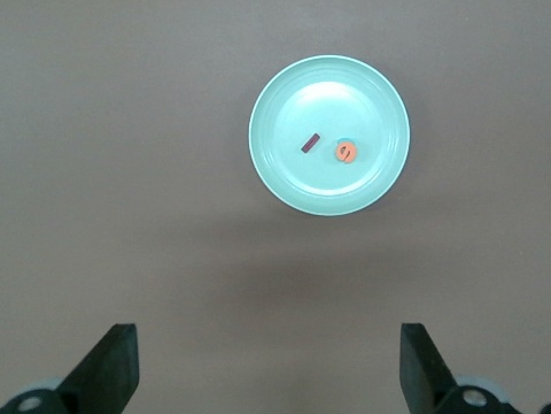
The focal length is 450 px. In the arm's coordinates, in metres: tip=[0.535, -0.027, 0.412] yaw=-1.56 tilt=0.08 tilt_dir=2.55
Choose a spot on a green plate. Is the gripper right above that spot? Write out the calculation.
Green plate: pixel (336, 99)
Going straight down, the gripper lands at: (304, 165)
Error right in the image ≈ 0.041 m
Error up in the image ≈ 0.082 m
Image right, in the arm's axes = (cos(yaw), sin(yaw)) = (cos(-1.56), sin(-1.56)) = (0.011, -1.000)
Image up, in the arm's axes = (-sin(yaw), cos(yaw)) = (1.000, 0.011)
Move = error right * image right + error up * image up = 0.041 * (0.011, -1.000) + 0.082 * (1.000, 0.011) = (0.082, -0.040) m
New position = tip + move = (0.535, -0.027) + (0.082, -0.040) = (0.617, -0.067) m
Distance to move = sqrt(0.082^2 + (-0.040)^2) = 0.091 m
Lined up (within 0.02 m)? 0.091 >= 0.02, so no
